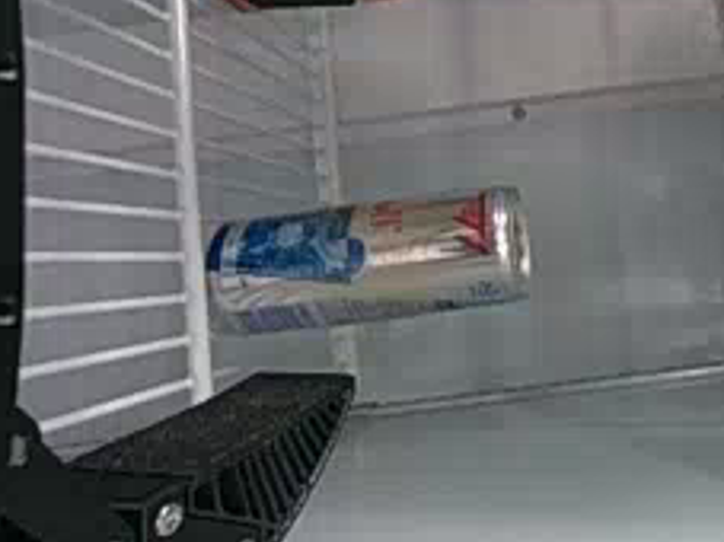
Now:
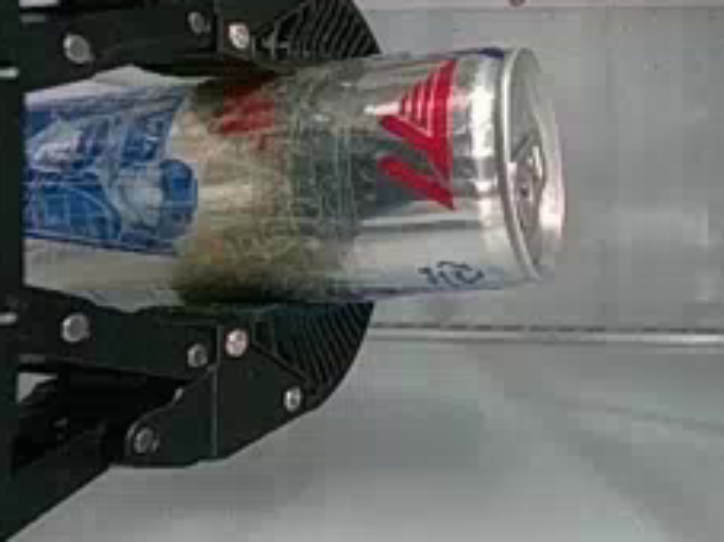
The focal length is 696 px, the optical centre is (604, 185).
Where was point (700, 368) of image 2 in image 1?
[715, 390]
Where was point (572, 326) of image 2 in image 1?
[603, 376]
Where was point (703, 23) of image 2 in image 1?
[674, 116]
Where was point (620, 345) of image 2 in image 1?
[646, 385]
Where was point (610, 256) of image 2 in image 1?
[625, 314]
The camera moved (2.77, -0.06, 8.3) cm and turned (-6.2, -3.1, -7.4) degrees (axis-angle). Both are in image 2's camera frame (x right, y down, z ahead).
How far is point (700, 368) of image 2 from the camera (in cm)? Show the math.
Same point in image 1: (715, 390)
Lens distortion: small
Without the rotation = (715, 390) rotated by (6.2, 3.1, 7.4) degrees = (728, 327)
Shift in y = 327 - 368 = -41 px
Pixels from centre = 327 - 185 = 142 px
Depth = (focal length * move down - pixels from centre * move ahead) / shift = (696 * (-0.06) - 142 * 8.3) / (-41) = (-41.76 - 1178.6) / (-41) = -1220.36 / (-41) = 29.8 cm
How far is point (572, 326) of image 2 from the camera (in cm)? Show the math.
Same point in image 1: (603, 376)
Lens distortion: small
Without the rotation = (603, 376) rotated by (6.2, 3.1, 7.4) degrees = (621, 298)
Shift in x = 621 - 572 = 49 px
Pixels from centre = 621 - 604 = 17 px
Depth = (focal length * move right - pixels from centre * move ahead) / shift = (696 * 2.77 - 17 * 8.3) / 49 = (1927.92 - 141.1) / 49 = 1786.82 / 49 = 36.5 cm
